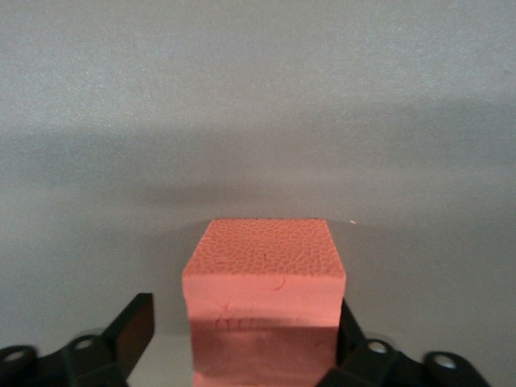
Question: What's the horizontal offset of the pinkish-red block from the tool tip in this view, in inches?
Answer: About 0.5 inches to the right, I think.

Question: Camera frame question: should the TCP go up or down to point at the pinkish-red block?
Answer: Head up to aim at the pinkish-red block.

